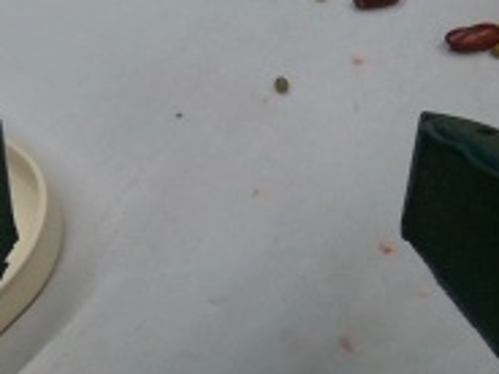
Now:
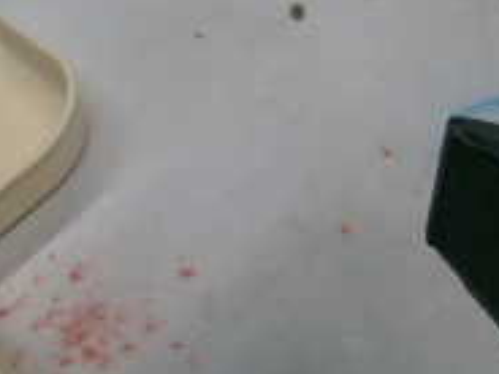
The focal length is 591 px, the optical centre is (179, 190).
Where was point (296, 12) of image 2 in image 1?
[281, 85]
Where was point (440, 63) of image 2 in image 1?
hidden
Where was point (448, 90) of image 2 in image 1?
hidden
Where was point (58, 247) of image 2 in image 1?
[37, 371]
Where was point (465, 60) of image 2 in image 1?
hidden
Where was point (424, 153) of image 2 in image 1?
hidden
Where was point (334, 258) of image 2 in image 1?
out of view
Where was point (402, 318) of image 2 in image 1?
out of view
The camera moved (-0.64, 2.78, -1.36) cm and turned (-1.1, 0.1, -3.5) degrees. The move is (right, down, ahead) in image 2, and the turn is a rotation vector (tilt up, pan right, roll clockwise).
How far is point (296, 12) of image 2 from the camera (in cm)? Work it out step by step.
Match in image 1: (281, 85)
Lens distortion: small
With the camera's turn undone = (281, 85) rotated by (1.1, -0.1, 3.5) degrees = (287, 80)
Shift in y = 80 - 12 = 68 px
Pixels from centre = 80 - 190 = -110 px
Depth = (focal length · move down - pixels from centre · move ahead) / shift = (591 · 2.78 - (-110) · (-1.36)) / 68 = (1642.98 - 149.6) / 68 = 1493.38 / 68 = 22.0 cm
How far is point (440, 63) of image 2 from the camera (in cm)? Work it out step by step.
Match in image 1: hidden, so can't triangulate
Depth by eye ≈ 18.9 cm
